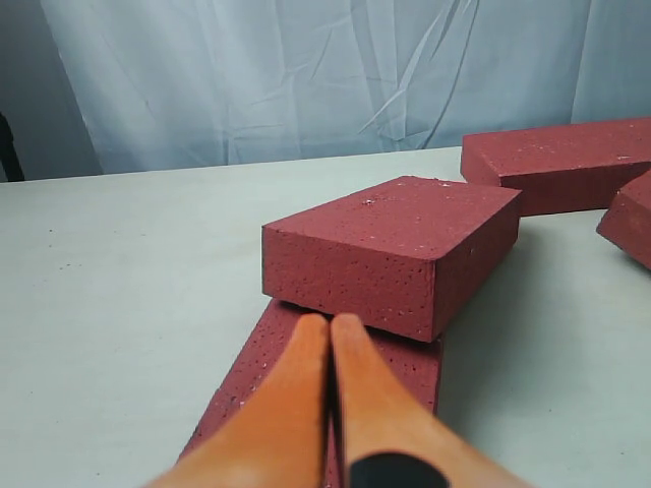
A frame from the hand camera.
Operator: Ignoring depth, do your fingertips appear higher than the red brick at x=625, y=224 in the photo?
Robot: No.
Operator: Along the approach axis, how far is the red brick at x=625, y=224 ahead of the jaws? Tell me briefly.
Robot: 29.4 cm.
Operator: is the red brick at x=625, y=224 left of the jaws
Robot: no
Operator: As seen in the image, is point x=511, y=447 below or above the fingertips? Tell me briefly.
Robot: In the image, point x=511, y=447 is below the fingertips.
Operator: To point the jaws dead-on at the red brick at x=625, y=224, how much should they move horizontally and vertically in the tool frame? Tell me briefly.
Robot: The gripper should go 24.9 cm right and 7.9 cm down.
